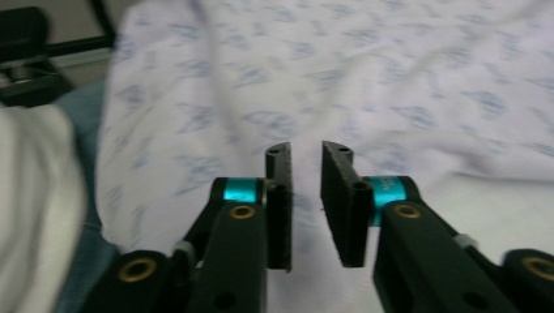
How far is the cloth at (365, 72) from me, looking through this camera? 22.7 cm
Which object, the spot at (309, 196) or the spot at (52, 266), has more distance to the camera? the spot at (52, 266)
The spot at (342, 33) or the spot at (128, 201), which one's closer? the spot at (128, 201)
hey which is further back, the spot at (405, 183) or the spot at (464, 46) the spot at (464, 46)
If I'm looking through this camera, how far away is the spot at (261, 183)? 8.3 cm
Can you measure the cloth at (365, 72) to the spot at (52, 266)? 27.9 cm
